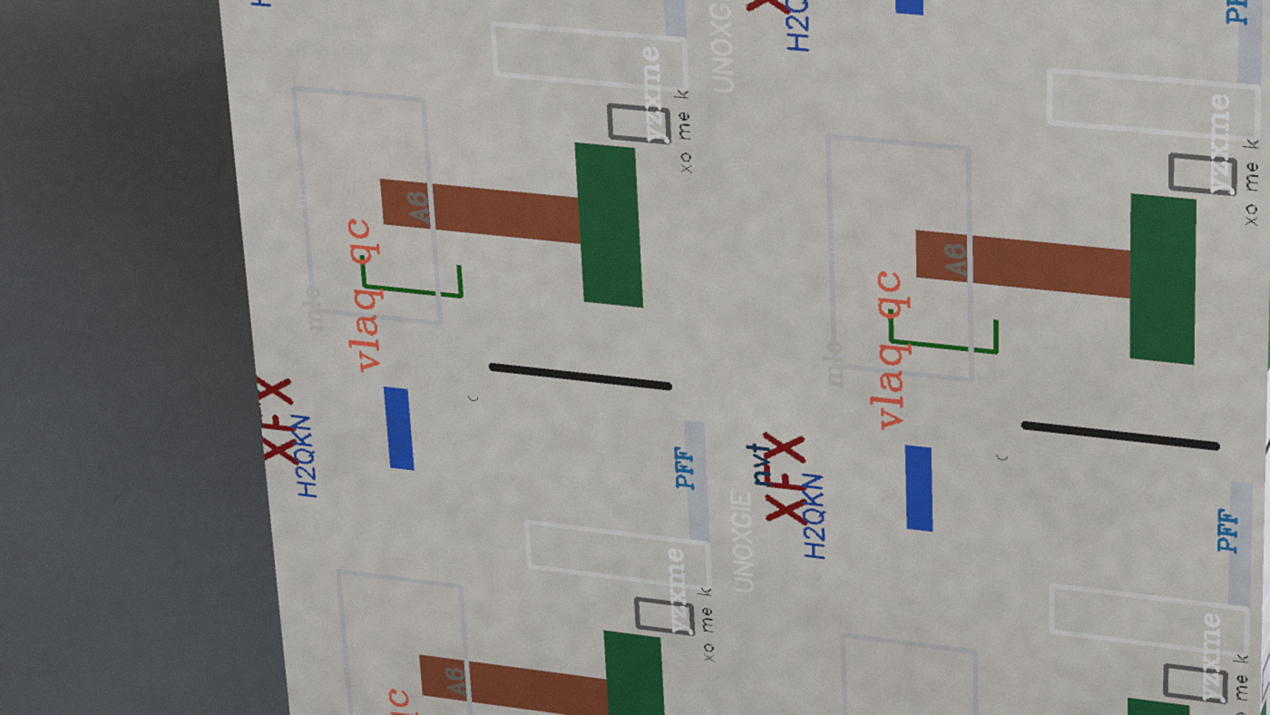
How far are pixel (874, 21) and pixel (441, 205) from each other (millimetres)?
About 98 mm
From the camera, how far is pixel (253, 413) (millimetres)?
About 1123 mm
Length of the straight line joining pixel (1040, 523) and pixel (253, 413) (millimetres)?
About 375 mm
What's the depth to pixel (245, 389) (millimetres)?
About 1136 mm
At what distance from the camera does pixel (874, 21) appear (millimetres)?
About 758 mm
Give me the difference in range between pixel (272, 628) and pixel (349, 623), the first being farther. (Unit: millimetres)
About 165 mm
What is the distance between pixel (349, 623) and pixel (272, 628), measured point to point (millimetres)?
About 168 mm
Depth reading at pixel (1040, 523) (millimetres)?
About 793 mm
